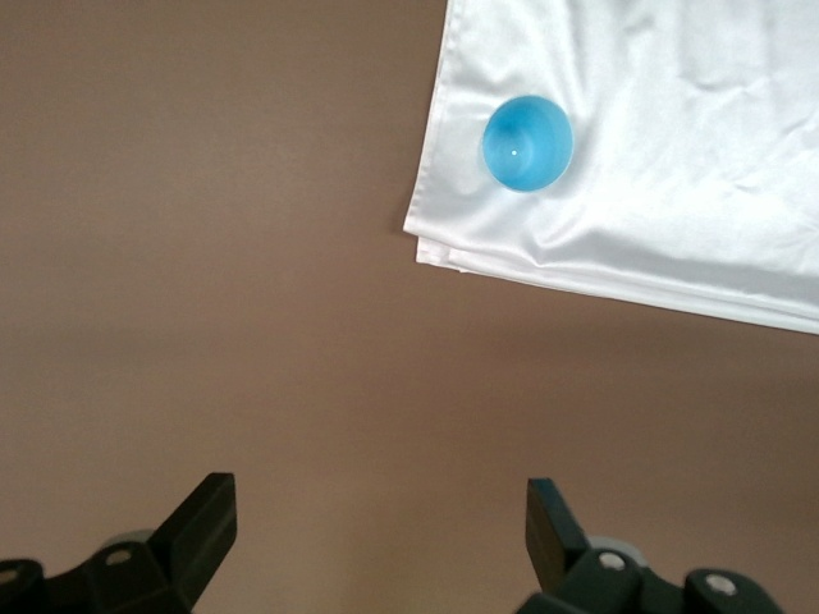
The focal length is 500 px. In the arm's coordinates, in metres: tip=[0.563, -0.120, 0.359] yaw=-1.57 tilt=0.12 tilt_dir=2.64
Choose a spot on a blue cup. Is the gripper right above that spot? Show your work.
Blue cup: at (527, 146)
Going straight down, the gripper lands at: (423, 305)
Offset right in the picture ≈ 0.093 m
Offset up in the picture ≈ 0.149 m
Picture right, in the arm's axes = (cos(yaw), sin(yaw)) = (cos(-1.57), sin(-1.57)) = (0.001, -1.000)
Picture up, in the arm's axes = (-sin(yaw), cos(yaw)) = (1.000, 0.001)
Move = offset right · picture right + offset up · picture up = 0.093 · (0.001, -1.000) + 0.149 · (1.000, 0.001) = (0.149, -0.093) m
Target = tip + move = (0.563, -0.120) + (0.149, -0.093) = (0.712, -0.213) m
Distance to move = √(0.149² + (-0.093)²) = 0.176 m
Lined up (within 0.02 m)? 0.176 ≥ 0.02, so no
